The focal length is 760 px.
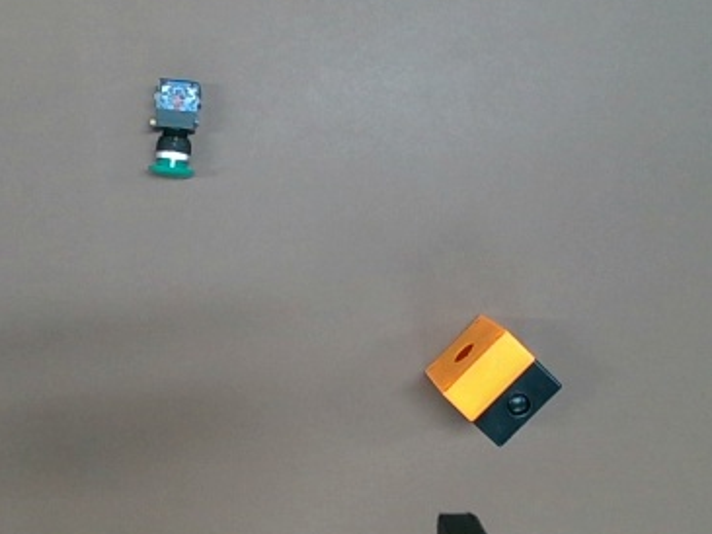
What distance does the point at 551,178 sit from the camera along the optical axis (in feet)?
2.213

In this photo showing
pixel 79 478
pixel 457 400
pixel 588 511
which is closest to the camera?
pixel 457 400

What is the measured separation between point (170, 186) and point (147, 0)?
0.518 feet

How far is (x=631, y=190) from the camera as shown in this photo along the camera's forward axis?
684 millimetres

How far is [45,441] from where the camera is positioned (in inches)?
25.69

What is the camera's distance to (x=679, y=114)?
680 millimetres

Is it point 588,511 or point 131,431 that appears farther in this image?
point 588,511

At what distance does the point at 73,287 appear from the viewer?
2.099 feet

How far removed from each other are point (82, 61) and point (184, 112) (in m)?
0.103

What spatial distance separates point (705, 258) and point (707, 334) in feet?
0.223

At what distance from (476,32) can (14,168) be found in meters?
0.413

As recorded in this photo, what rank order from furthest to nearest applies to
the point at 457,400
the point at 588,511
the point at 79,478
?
the point at 588,511, the point at 79,478, the point at 457,400

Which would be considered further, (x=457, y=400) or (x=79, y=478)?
(x=79, y=478)

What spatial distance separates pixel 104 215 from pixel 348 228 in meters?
0.212

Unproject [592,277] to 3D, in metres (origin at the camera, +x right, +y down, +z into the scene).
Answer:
(0.204, 0.009, 0.689)

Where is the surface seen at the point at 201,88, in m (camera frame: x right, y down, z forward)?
(-0.132, -0.152, 0.631)

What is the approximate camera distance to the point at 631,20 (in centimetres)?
66.5

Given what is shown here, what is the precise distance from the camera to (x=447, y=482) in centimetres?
69.8

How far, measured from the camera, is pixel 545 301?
0.687m

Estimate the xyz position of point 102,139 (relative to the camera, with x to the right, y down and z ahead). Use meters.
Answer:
(-0.218, -0.110, 0.628)

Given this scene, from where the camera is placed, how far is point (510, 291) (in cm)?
68.3

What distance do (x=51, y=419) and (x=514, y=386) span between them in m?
0.399

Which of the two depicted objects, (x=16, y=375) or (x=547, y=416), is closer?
(x=16, y=375)
